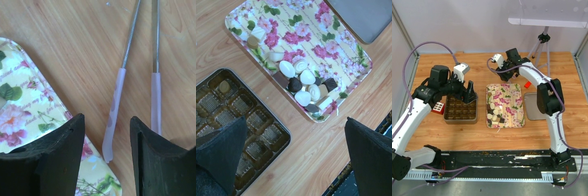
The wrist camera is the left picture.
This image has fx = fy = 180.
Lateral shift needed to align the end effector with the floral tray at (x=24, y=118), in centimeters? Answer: 8.7 centimeters left.
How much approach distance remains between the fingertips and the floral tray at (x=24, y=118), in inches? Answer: Approx. 0.6 inches.
